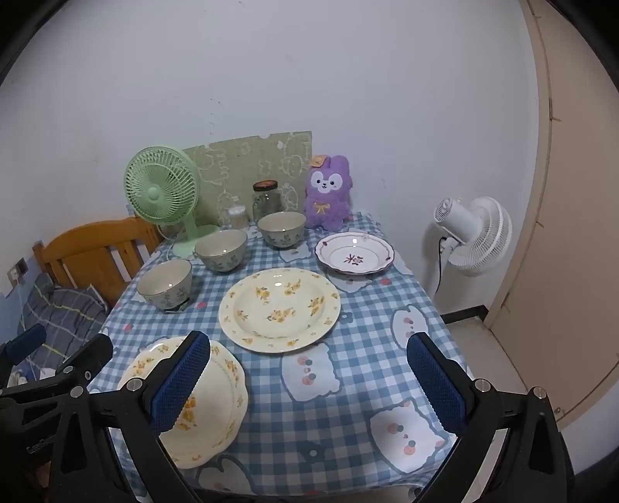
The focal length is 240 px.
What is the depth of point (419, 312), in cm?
38.9
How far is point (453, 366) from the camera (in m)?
0.075
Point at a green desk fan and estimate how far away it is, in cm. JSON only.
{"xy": [162, 185], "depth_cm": 45.2}
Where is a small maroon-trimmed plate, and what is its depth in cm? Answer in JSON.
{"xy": [344, 252], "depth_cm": 56.2}
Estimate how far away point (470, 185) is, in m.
0.745
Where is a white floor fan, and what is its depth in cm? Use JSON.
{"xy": [478, 229], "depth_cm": 61.5}
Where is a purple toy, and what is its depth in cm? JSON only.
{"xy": [329, 182], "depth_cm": 63.0}
